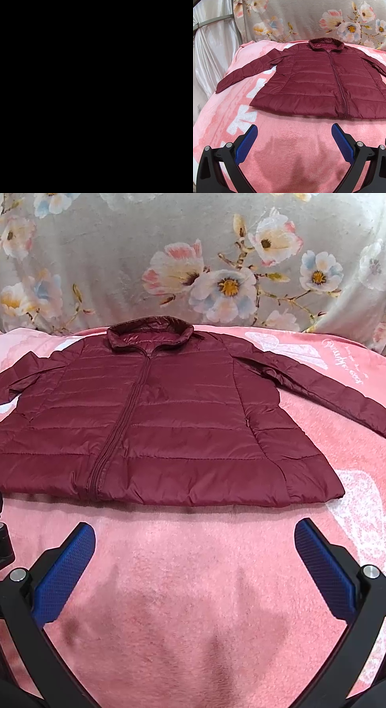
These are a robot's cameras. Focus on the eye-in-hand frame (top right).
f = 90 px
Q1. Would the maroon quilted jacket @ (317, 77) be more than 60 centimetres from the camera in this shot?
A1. no

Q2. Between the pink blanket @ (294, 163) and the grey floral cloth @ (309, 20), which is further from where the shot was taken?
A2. the grey floral cloth

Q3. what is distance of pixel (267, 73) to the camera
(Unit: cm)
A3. about 40.1 centimetres

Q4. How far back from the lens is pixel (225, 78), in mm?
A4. about 465 millimetres

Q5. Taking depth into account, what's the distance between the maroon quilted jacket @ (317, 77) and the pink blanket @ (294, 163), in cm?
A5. about 27.3 centimetres

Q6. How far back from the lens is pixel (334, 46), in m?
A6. about 0.484 metres

